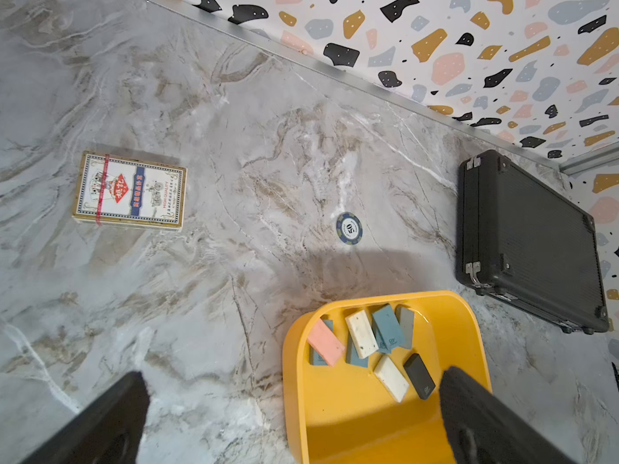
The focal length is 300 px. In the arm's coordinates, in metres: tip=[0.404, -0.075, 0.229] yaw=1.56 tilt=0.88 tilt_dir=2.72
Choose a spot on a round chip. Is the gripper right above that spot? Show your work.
Round chip: pixel (349, 229)
Going straight down, the gripper lands at: (195, 342)
Error right in the picture ≈ 0.180 m
Error up in the picture ≈ 0.123 m
Picture right, in the arm's axes = (cos(yaw), sin(yaw)) = (cos(1.56), sin(1.56)) = (0.011, 1.000)
Picture up, in the arm's axes = (-sin(yaw), cos(yaw)) = (-1.000, 0.011)
Move = error right · picture right + error up · picture up = 0.180 · (0.011, 1.000) + 0.123 · (-1.000, 0.011) = (-0.121, 0.181) m
New position = tip + move = (0.404, -0.075) + (-0.121, 0.181) = (0.283, 0.106) m
Distance to move = √((-0.121)² + 0.181²) = 0.218 m
Lined up (within 0.02 m)? 0.218 ≥ 0.02, so no
